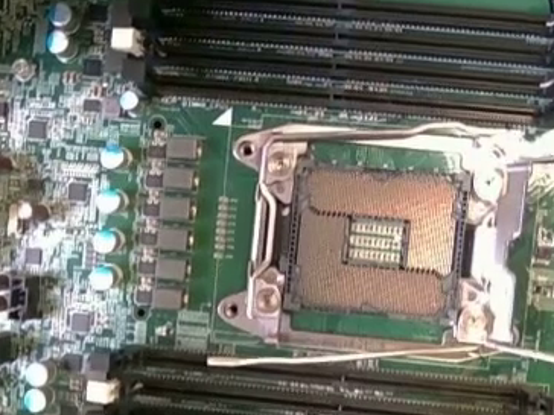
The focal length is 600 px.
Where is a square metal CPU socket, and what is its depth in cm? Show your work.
Pixel: (372, 234)
Opposite edges: (285, 232), (461, 250)
Apparent span = √((461 − 285)² + (250 − 232)²) = 177 px
True span ≈ 6.0 cm
Distance = focal length × true span / apparent span = 600 × 6.0 / 177 = 20.3 cm
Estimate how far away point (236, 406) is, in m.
0.21
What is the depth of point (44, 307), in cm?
21.4
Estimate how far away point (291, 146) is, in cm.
20.6
